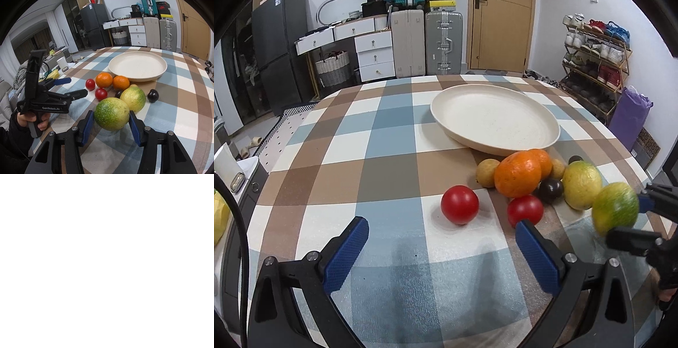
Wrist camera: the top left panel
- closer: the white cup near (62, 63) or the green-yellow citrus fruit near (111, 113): The green-yellow citrus fruit
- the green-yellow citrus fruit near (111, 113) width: 1.9 inches
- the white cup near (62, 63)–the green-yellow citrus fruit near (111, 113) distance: 34.1 inches
